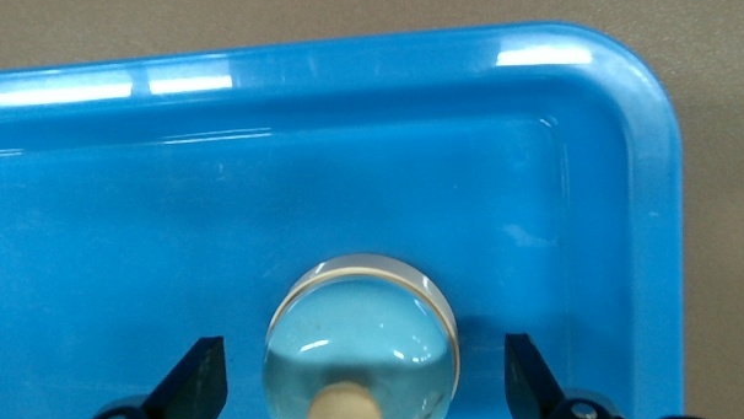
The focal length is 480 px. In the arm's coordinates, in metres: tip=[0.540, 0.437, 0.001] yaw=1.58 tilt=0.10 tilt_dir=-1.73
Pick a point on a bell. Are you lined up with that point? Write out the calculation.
Bell: pixel (364, 359)
Going straight down, the gripper lands at: (364, 343)
Error right in the picture ~ 0.005 m
Error up in the picture ~ 0.012 m, ignoring height (the point only appears below the landing spot because of the viewpoint)
Picture right, in the arm's axes = (cos(yaw), sin(yaw)) = (cos(1.58), sin(1.58)) = (-0.009, 1.000)
Picture up, in the arm's axes = (-sin(yaw), cos(yaw)) = (-1.000, -0.009)
Move = error right * picture right + error up * picture up = 0.005 * (-0.009, 1.000) + 0.012 * (-1.000, -0.009) = (-0.012, 0.005) m
Target = tip + move = (0.540, 0.437) + (-0.012, 0.005) = (0.528, 0.442) m
Length of the move = sqrt((-0.012)**2 + 0.005**2) = 0.013 m
Lined up (within 0.02 m)? 0.013 < 0.02, so yes
